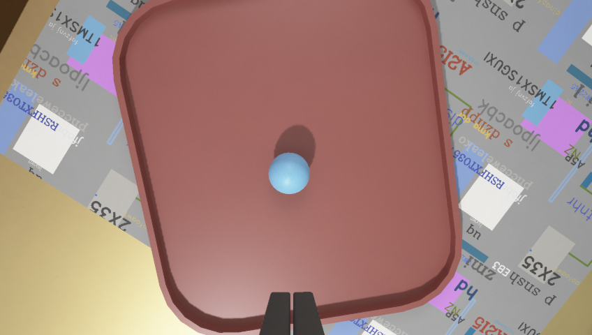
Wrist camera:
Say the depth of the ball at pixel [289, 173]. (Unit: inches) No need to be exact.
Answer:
12 inches.
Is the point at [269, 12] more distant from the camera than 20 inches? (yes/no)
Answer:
No.
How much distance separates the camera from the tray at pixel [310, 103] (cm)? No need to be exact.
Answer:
34 centimetres.
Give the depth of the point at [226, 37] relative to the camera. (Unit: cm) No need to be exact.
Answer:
33 centimetres.
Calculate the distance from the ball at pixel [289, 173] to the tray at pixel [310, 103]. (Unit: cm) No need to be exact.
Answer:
7 centimetres.
